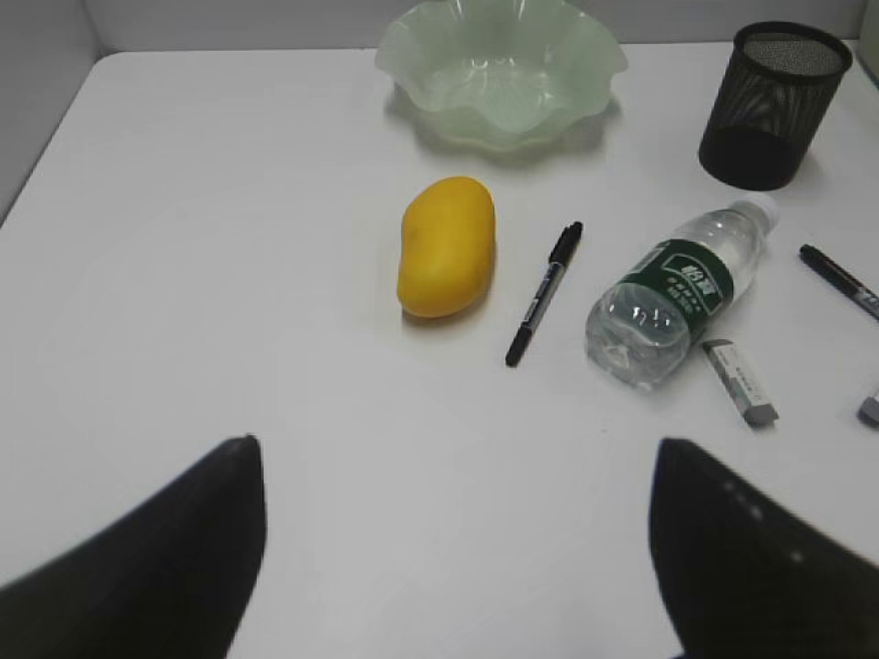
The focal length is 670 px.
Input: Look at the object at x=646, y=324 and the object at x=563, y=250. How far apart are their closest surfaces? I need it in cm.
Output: ~3.3 centimeters.
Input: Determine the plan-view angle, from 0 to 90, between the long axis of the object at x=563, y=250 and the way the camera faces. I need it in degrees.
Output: ~25 deg.
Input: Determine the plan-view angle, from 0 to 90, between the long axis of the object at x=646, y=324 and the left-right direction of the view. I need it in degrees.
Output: ~42 deg.
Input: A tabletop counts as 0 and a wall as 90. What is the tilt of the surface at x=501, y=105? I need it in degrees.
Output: ~1 deg.
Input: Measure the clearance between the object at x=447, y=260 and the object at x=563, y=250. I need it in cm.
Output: ~2.8 centimeters.
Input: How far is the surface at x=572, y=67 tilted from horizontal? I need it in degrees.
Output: ~57 deg.
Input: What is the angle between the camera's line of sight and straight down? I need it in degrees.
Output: ~39 deg.
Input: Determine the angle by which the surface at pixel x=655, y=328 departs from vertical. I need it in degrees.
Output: ~51 deg.
